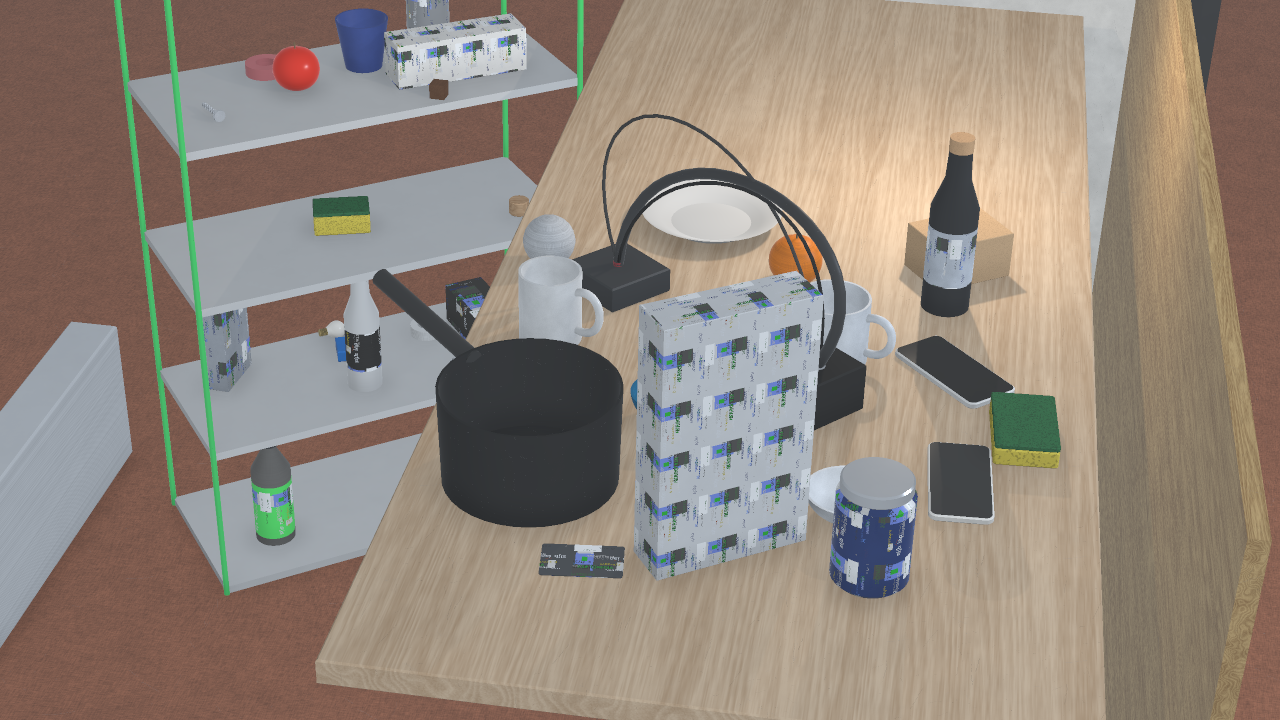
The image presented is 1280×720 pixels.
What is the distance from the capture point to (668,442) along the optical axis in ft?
6.819

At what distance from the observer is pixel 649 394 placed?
2.075 m

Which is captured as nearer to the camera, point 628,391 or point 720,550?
point 720,550

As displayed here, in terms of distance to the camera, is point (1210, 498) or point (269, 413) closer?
point (1210, 498)

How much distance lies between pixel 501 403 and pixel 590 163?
2.282ft

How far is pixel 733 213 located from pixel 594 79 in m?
0.485

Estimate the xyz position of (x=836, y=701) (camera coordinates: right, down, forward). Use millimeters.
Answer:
(185, 322, 2008)

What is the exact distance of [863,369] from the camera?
2416 mm

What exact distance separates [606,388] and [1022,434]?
46.5 centimetres

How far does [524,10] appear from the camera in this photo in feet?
19.430

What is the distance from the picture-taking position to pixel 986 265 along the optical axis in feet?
8.866

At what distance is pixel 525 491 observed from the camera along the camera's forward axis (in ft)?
7.256

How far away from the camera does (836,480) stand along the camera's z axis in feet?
7.524

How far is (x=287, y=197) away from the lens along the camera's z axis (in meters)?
4.917

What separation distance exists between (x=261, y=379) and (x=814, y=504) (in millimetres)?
1691

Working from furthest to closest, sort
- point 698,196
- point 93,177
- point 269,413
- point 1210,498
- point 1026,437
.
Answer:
point 93,177 → point 269,413 → point 698,196 → point 1026,437 → point 1210,498

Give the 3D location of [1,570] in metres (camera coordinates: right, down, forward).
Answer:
(-1.042, 0.344, 3.472)

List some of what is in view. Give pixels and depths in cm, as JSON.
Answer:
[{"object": "phone", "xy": [960, 483], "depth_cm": 230.9}, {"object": "pot", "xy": [522, 406], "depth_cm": 238.4}]
